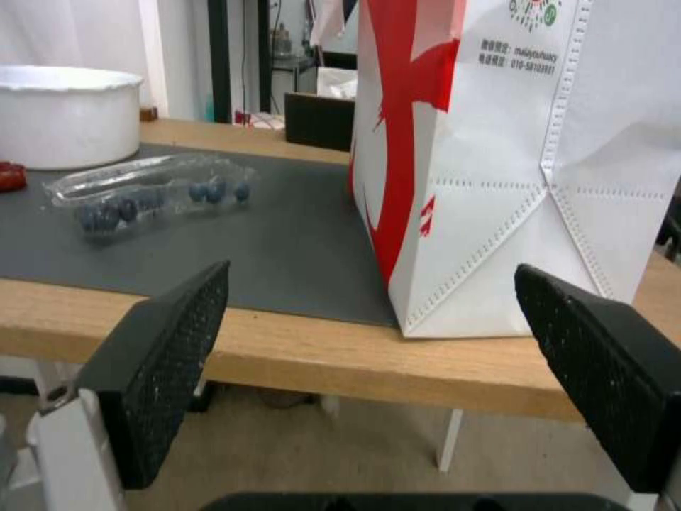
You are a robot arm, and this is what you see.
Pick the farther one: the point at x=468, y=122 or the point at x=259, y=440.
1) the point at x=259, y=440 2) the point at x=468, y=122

1)

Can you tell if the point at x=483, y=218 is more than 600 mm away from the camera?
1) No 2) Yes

1)

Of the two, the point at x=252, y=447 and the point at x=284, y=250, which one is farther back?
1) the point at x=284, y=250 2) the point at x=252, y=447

2)

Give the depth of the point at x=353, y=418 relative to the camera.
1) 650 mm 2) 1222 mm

2)

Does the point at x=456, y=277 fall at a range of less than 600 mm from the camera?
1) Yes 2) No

1)

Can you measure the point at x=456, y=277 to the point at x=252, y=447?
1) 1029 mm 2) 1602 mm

1)

